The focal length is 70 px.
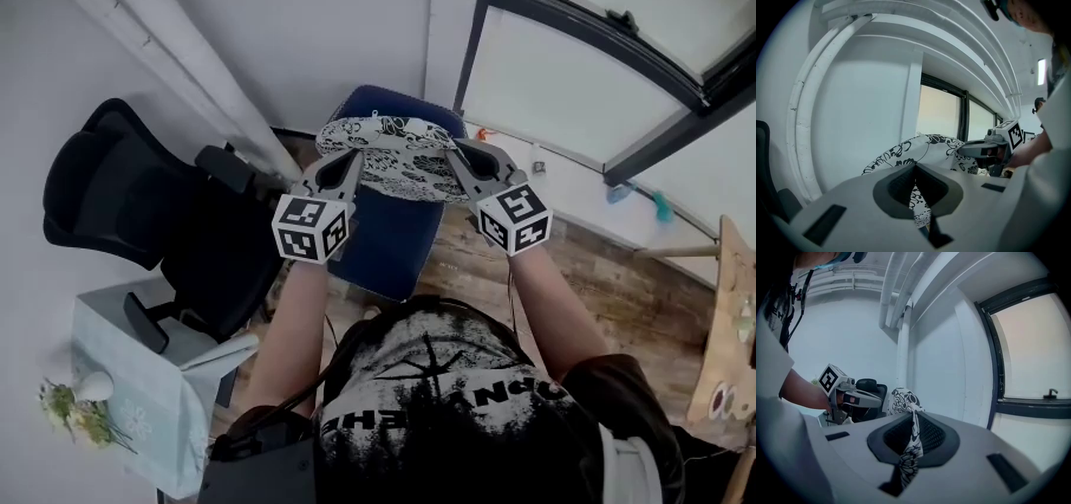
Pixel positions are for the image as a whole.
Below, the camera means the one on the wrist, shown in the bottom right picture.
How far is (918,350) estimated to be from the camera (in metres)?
0.901

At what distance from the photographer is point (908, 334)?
0.785 meters

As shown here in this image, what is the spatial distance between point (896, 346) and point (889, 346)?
13.3 cm

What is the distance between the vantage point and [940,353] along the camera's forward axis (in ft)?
1.842

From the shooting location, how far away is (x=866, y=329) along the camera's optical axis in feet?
3.344

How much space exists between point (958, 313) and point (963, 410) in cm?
61.7

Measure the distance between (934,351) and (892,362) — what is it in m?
0.816

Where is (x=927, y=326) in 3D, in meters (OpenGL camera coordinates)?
(0.149, 0.553, -0.728)

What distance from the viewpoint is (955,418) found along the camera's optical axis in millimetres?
405

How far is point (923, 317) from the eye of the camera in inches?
31.81

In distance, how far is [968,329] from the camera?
0.325 m

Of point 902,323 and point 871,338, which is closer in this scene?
point 902,323

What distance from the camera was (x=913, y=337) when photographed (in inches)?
41.88

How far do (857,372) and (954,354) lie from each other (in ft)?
4.132

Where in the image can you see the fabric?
[913,449]

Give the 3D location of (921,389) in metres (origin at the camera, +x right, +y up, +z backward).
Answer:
(0.078, -0.147, -0.814)

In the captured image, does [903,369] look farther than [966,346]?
Yes
